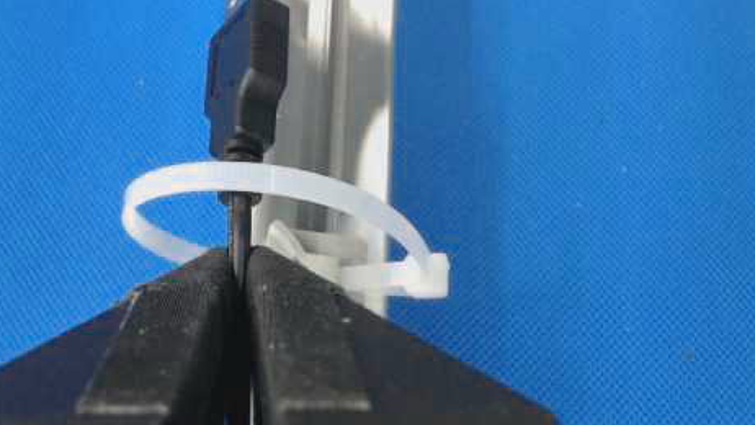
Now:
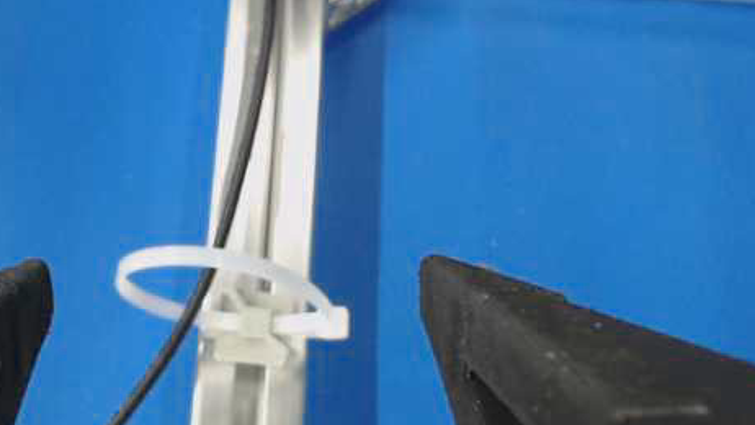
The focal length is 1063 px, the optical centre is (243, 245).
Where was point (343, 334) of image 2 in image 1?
[443, 291]
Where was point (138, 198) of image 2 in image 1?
[151, 108]
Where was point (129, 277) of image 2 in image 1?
[141, 208]
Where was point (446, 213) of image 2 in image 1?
[559, 127]
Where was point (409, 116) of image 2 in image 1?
[506, 1]
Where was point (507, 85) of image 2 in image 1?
out of view
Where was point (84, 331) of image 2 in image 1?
[81, 283]
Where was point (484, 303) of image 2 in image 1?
on the gripper
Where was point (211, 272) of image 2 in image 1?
[256, 204]
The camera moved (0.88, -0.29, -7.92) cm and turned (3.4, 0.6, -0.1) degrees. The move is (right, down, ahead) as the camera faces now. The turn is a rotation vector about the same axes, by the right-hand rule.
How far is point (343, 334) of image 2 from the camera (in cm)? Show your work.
Same point in image 1: (443, 291)
Lens distortion: small
Corrected for the turn = (443, 291) rotated by (-3.4, -0.6, 0.1) degrees = (432, 355)
Disparity in x = 432 - 343 = 89 px
Pixels from centre = 432 - 243 = 189 px
Depth = (focal length * move right - pixels from centre * move ahead) / disparity = (1063 * 0.88 - 189 * (-7.92)) / 89 = (935.44 - (-1496.88)) / 89 = 2432.32 / 89 = 27.3 cm
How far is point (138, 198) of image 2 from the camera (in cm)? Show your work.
Same point in image 1: (151, 108)
Lens distortion: small
Corrected for the turn = (151, 108) rotated by (-3.4, -0.6, 0.1) degrees = (141, 171)
Disparity in y = 171 - 198 = -27 px
Pixels from centre = 171 - 245 = -74 px
Depth = (focal length * move down - pixels from centre * move ahead) / disparity = (1063 * (-0.29) - (-74) * (-7.92)) / (-27) = (-308.27 - 586.08) / (-27) = -894.35 / (-27) = 33.1 cm
